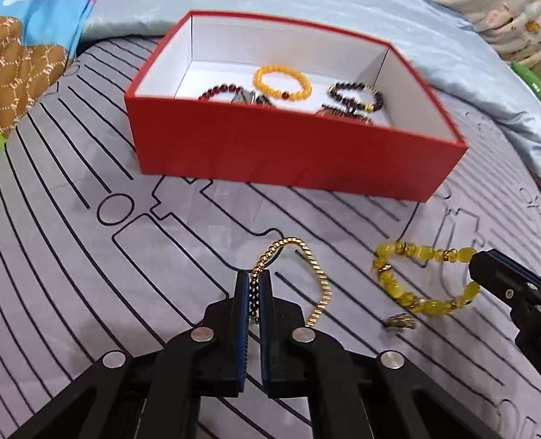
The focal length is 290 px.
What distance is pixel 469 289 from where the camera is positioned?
0.151 metres

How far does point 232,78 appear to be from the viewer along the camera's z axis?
0.266 meters

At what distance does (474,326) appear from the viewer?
0.162m

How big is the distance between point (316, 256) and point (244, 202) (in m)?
0.057

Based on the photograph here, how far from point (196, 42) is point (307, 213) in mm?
227

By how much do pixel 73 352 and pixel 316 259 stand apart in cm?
15.2

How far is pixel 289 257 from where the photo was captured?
0.170 metres

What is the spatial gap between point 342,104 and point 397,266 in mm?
175

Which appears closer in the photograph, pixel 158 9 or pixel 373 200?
pixel 373 200

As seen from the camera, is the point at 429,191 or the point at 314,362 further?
the point at 429,191

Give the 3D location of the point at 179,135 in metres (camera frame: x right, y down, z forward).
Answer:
(-0.053, -0.049, 0.156)

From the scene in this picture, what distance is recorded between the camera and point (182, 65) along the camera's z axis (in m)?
0.245

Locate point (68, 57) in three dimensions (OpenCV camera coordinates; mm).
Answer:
(-265, -211, 262)

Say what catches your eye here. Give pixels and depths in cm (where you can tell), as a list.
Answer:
- thin gold bead chain bracelet [315,274]
- red box [299,156]: 17.2 cm
- orange bead bracelet [282,81]
- small gold trinket [400,322]: 14.8 cm

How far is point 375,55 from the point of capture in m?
0.272

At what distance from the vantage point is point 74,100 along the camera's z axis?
0.216 m

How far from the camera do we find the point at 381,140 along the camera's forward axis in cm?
15.8

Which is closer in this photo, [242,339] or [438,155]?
[242,339]
